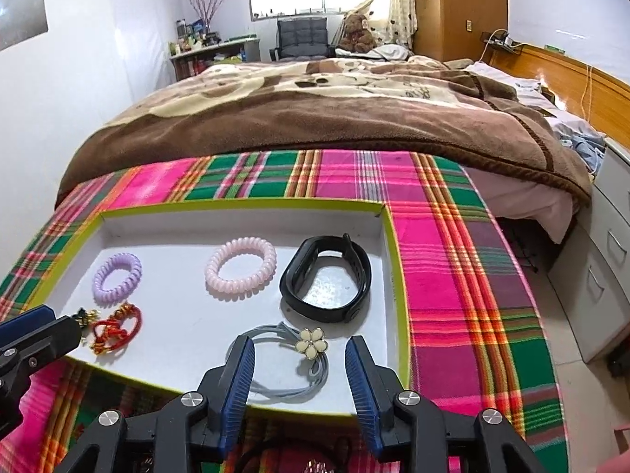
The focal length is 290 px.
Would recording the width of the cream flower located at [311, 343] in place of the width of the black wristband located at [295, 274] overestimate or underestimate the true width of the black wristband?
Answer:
Underestimate
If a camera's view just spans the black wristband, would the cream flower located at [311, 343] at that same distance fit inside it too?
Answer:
Yes
